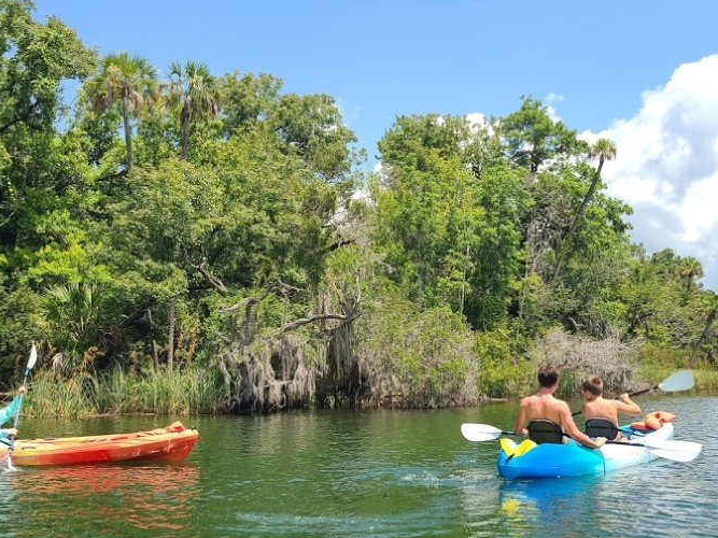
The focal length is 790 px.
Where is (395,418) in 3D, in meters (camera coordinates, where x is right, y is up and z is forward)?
(1.08, -4.40, 23.17)

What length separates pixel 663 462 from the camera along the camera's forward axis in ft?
44.2

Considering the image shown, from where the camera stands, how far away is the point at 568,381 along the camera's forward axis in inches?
1325

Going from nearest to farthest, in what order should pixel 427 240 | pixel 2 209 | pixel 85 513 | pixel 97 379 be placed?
pixel 85 513
pixel 97 379
pixel 2 209
pixel 427 240

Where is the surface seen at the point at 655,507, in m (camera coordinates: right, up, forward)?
(3.66, -2.95, 9.75)

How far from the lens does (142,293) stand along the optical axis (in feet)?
81.3

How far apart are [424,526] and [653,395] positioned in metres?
29.0

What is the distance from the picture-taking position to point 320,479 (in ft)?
39.3

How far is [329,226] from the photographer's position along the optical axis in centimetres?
2928

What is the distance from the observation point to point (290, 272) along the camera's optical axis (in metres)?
26.8

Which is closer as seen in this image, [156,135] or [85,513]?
[85,513]

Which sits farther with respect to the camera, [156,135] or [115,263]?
[156,135]

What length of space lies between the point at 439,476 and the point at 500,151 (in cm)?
3583

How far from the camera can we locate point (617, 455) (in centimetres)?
1236

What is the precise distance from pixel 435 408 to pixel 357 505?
58.0 feet

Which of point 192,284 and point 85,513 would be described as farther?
point 192,284

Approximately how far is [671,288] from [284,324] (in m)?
33.5

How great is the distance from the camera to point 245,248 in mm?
27045

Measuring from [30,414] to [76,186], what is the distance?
11.7m

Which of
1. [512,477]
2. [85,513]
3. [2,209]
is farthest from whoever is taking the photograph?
[2,209]

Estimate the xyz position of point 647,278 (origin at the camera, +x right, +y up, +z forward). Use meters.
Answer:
(17.61, -0.60, 48.99)

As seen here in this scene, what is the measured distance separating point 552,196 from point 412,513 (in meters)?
34.8

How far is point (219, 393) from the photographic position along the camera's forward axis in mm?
24395
